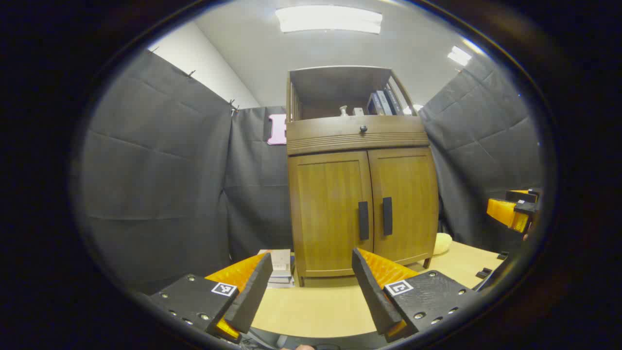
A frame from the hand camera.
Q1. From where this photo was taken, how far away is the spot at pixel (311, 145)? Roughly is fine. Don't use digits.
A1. Twenty-three inches.

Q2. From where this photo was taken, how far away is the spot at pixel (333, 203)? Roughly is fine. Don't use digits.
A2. Twenty inches.

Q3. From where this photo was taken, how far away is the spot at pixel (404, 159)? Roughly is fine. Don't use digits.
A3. Eighteen inches.

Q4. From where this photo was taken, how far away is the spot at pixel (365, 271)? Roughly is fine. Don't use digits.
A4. Four inches.

